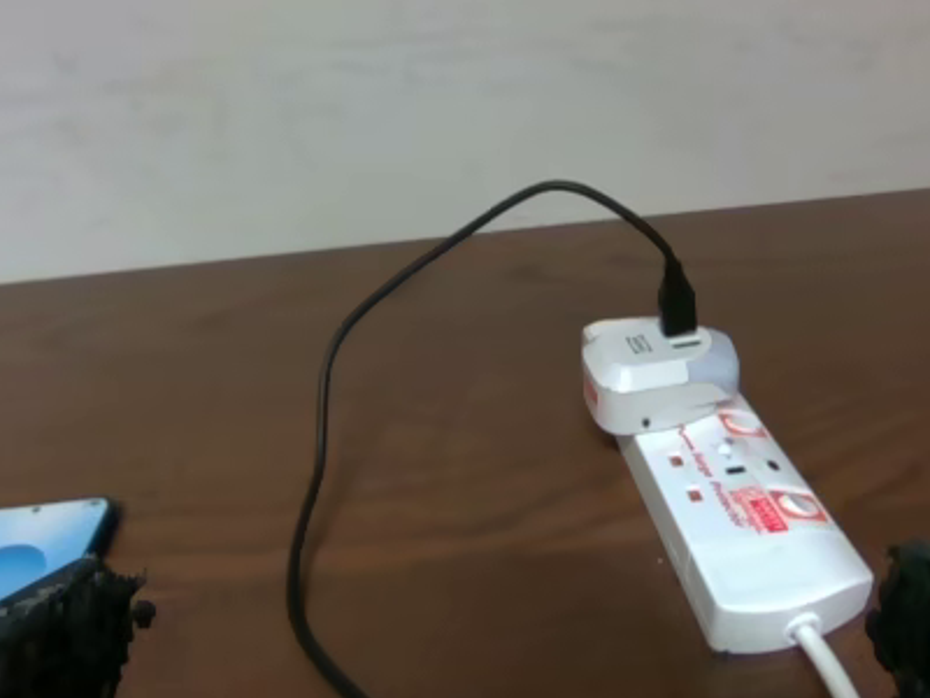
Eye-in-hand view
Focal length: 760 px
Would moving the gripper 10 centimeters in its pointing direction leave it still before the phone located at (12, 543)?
Yes
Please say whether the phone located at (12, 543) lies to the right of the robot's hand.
No
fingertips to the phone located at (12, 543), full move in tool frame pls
Left 21.3 centimeters, down 14.8 centimeters and forward 19.7 centimeters
